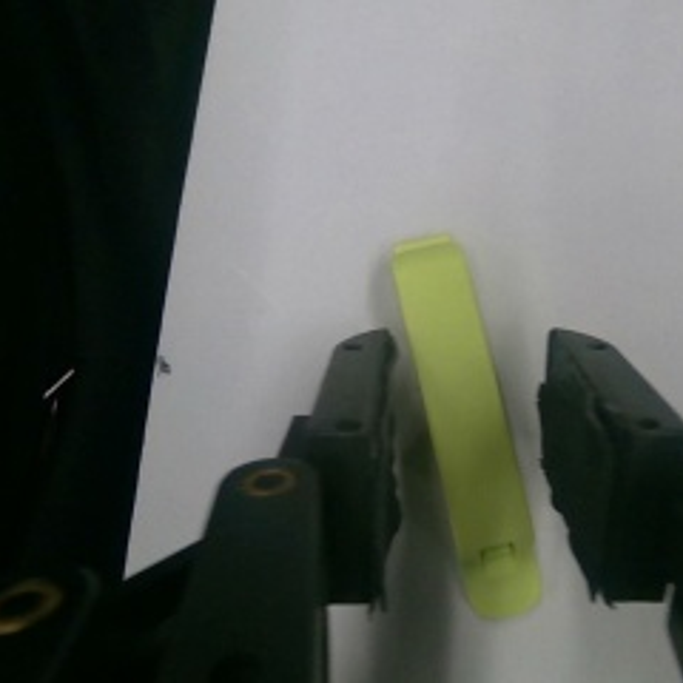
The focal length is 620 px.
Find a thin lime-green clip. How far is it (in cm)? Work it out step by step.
Location: (453, 368)
Opposite edges: (426, 240), (511, 615)
Apparent size = √((511 - 426)² + (615 - 240)²) = 385 px
Actual size ≈ 6.9 cm
Distance = focal length · actual size / apparent size = 620 · 6.9 / 385 = 11.1 cm
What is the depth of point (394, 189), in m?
0.12
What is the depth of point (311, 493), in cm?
6.5
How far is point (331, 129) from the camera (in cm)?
12.2
